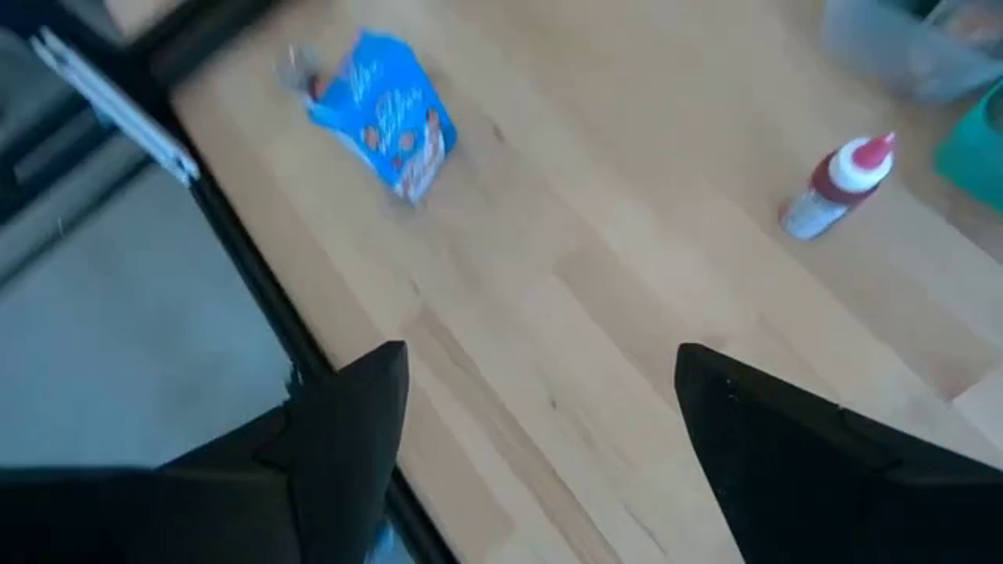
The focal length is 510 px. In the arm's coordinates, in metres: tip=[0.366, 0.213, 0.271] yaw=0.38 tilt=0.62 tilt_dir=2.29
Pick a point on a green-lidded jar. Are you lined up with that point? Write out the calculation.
Green-lidded jar: at (969, 151)
Where the gripper would land if lowered vertically: (603, 385)
Offset right in the picture ≈ 0.245 m
Offset up in the picture ≈ 0.149 m
Picture right, in the arm's axes = (cos(yaw), sin(yaw)) = (cos(0.38), sin(0.38)) = (0.929, 0.371)
Picture up, in the arm's axes = (-sin(yaw), cos(yaw)) = (-0.371, 0.929)
Move = offset right · picture right + offset up · picture up = 0.245 · (0.929, 0.371) + 0.149 · (-0.371, 0.929) = (0.172, 0.229) m
Goal = tip + move = (0.366, 0.213) + (0.172, 0.229) = (0.538, 0.442) m
Length of the move = √(0.172² + 0.229²) = 0.286 m
Lined up (within 0.02 m)? 0.286 ≥ 0.02, so no
